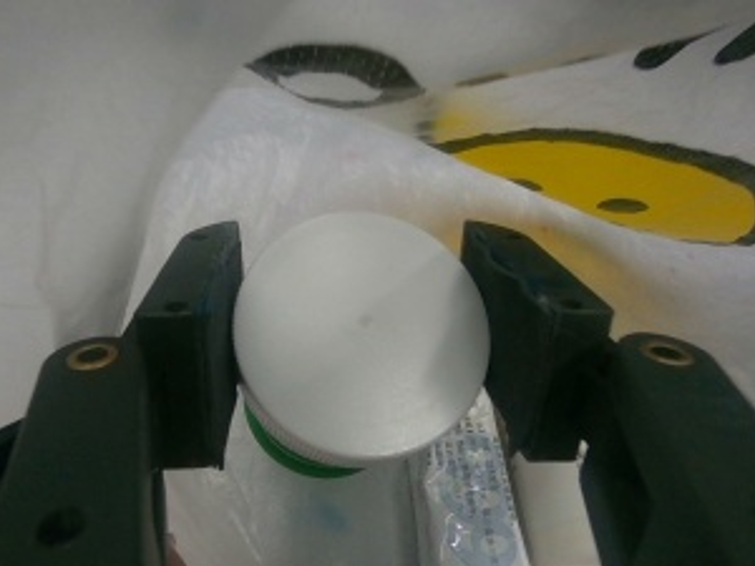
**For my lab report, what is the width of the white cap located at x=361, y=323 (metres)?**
My estimate is 0.043m.

